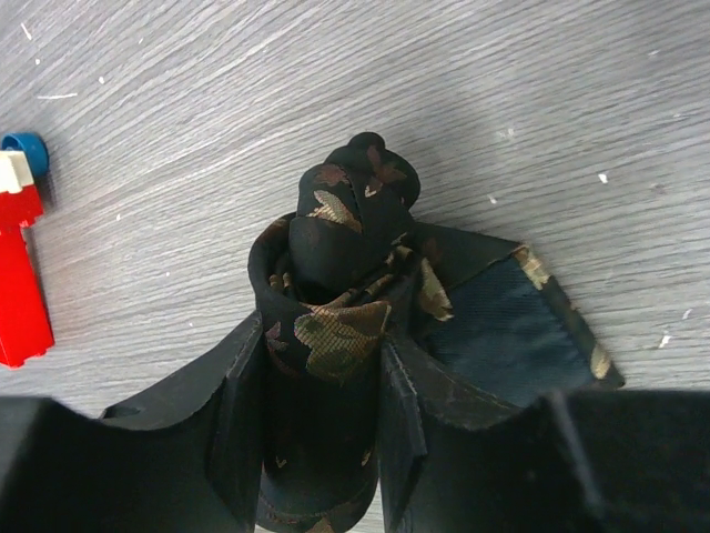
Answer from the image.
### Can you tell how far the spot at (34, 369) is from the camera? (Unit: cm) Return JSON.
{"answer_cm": 34.6}

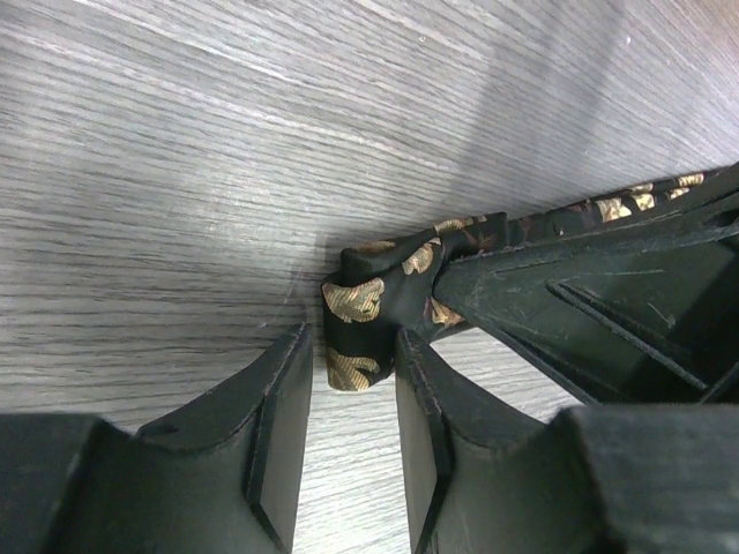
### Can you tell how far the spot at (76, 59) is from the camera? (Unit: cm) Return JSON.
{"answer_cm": 9.8}

